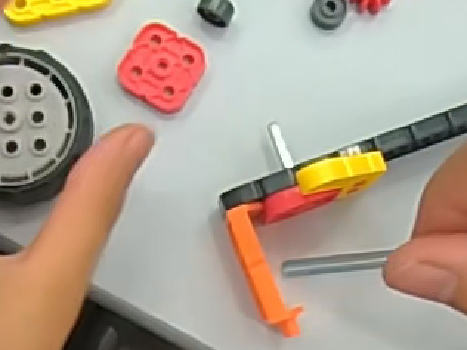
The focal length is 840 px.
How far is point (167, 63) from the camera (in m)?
0.283
